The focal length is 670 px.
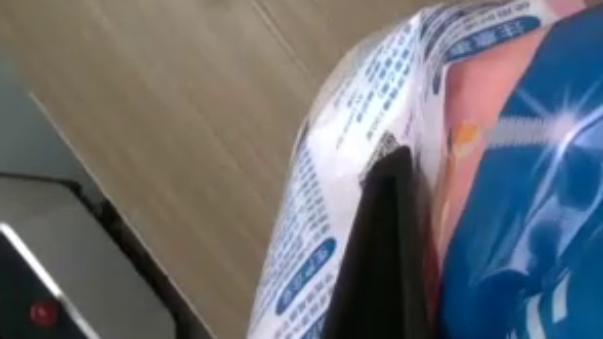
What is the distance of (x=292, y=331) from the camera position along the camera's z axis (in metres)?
0.124

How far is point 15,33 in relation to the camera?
40.9 cm

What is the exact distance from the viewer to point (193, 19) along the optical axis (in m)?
0.415

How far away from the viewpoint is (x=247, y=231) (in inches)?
15.16

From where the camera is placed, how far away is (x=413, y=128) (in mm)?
111

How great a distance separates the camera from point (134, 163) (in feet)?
1.287

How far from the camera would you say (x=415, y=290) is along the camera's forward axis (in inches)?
3.35

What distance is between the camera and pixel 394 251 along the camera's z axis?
0.093m

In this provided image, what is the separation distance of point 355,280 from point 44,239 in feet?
3.084

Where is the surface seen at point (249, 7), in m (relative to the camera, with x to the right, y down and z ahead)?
(-0.030, -0.098, 0.418)

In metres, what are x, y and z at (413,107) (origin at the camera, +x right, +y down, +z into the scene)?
(0.019, -0.011, 0.114)

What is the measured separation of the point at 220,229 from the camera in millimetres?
385

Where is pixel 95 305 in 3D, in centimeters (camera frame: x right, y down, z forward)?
(-27.7, 18.5, 93.6)

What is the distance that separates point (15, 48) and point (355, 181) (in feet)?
1.101
